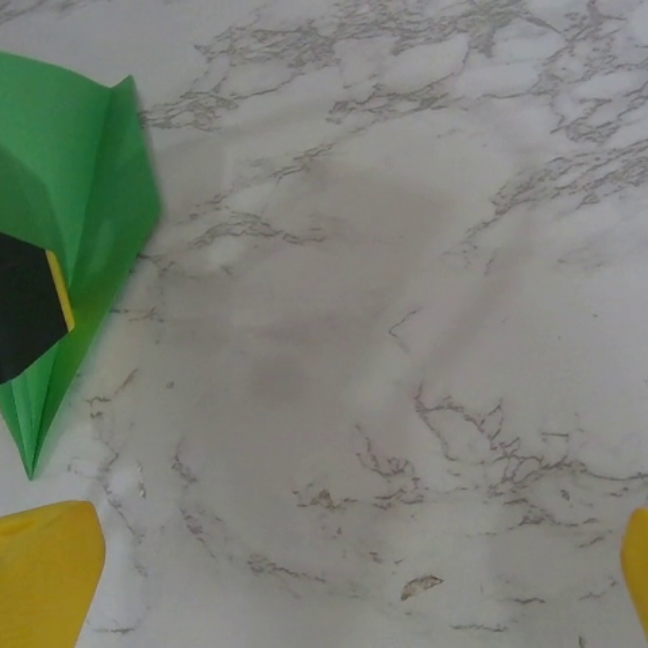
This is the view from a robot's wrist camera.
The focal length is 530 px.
The lateral offset of the green paper at 56,147 from the gripper fingertips is 152 mm to the left.
Only counting the approach direction, the green paper at 56,147 is forward of the fingertip plane by 201 mm.
As shown by the wrist cam, the gripper reaches the green paper at 56,147 in aim by moving up.
